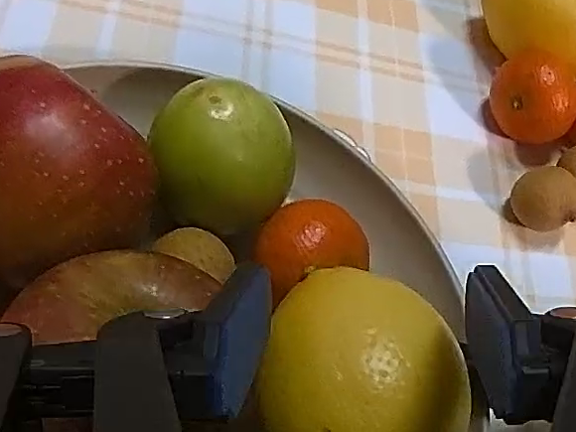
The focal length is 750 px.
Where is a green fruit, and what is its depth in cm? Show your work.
Pixel: (222, 154)
Edge pixels: (149, 132), (293, 183)
Size in the image = sqrt((293 - 149)**2 + (183 - 132)**2) = 153 px
Real size ~ 4.5 cm
Depth = focal length * real size / size in the image = 750 * 4.5 / 153 = 22.1 cm
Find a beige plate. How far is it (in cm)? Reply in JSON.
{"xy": [391, 204], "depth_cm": 24.0}
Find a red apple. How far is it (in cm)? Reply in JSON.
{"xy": [30, 167], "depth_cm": 16.5}
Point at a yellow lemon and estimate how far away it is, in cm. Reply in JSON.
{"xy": [362, 378], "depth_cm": 14.1}
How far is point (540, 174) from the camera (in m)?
0.28
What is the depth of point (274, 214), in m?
0.22
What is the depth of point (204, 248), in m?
0.20
